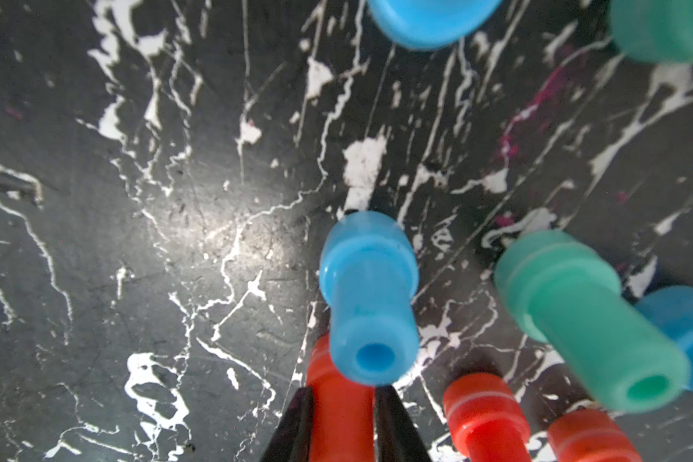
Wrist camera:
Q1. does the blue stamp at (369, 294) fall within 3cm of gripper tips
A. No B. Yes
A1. A

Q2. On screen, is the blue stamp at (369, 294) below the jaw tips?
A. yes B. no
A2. B

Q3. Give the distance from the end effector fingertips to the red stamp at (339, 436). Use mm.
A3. 18mm

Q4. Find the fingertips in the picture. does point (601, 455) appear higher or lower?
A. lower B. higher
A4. A

